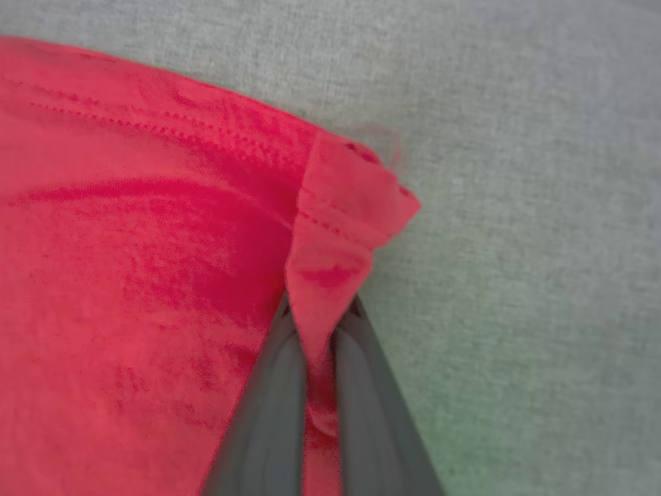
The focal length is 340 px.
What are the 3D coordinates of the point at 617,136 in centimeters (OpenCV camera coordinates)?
(9.3, -3.6, 11.0)

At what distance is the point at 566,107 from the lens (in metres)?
0.110

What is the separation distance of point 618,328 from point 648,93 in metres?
0.078

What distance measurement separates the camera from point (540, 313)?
0.351 feet

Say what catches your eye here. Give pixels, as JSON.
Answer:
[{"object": "garment", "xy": [81, 275]}]

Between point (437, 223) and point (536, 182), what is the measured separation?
0.113 feet

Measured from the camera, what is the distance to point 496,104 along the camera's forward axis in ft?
0.363

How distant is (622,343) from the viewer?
10.7 centimetres

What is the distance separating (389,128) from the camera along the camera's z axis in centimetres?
11.2

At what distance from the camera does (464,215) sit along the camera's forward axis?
0.109 meters

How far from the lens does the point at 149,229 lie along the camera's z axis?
0.400 ft

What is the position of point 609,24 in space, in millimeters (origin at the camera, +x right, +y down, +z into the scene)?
(94, -75, 112)

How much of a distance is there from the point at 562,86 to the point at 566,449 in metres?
0.116

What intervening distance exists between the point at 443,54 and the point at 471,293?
0.079m

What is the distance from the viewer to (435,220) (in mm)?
109
